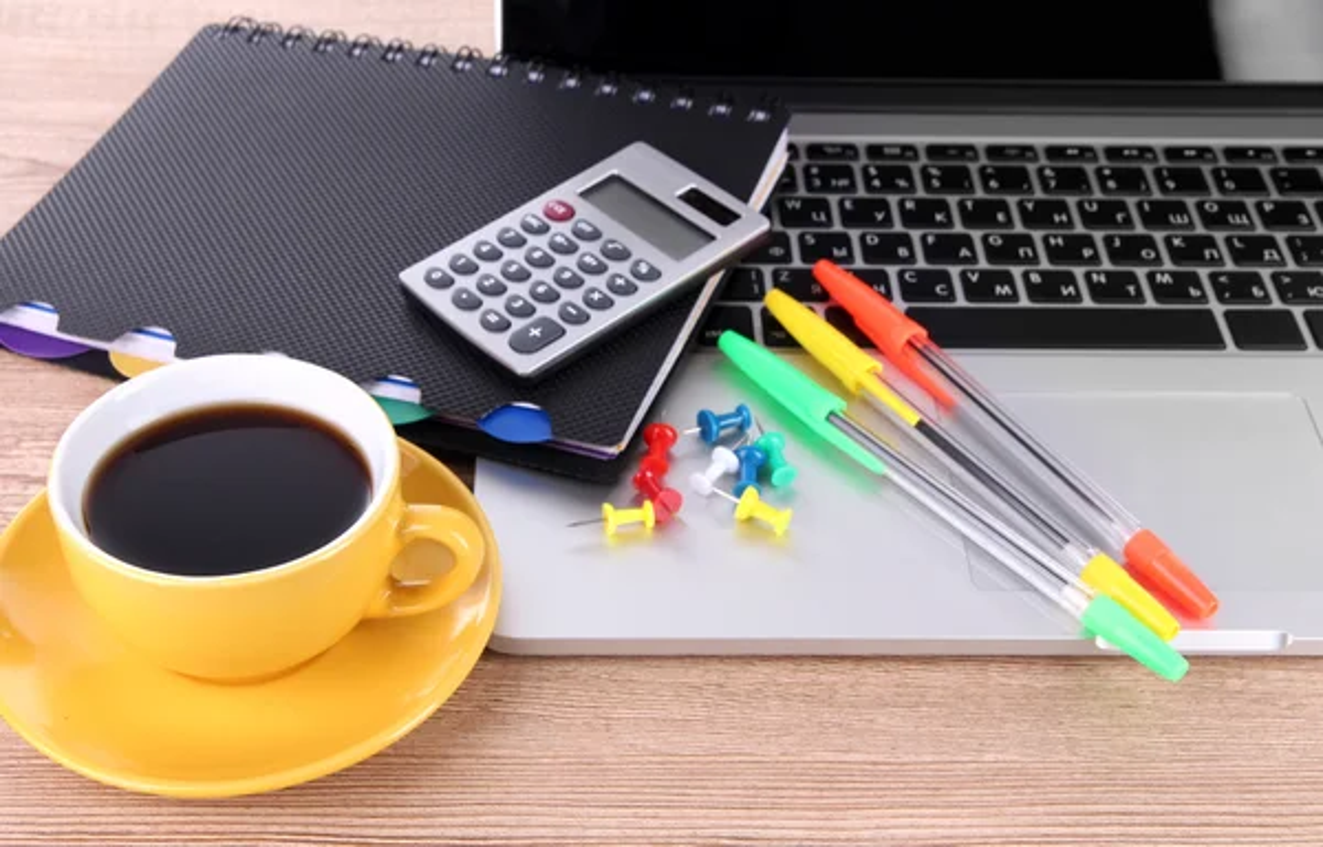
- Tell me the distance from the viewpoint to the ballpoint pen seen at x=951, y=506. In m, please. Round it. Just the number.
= 0.51
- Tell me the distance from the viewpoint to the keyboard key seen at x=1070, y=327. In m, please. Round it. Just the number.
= 0.57
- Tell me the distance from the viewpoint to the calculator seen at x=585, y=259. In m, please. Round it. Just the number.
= 0.54
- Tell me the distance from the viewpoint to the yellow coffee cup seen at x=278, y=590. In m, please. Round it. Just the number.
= 0.43
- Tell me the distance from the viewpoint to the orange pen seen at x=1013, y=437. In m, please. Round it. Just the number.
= 0.53
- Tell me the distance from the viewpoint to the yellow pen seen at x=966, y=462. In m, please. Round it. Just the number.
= 0.52
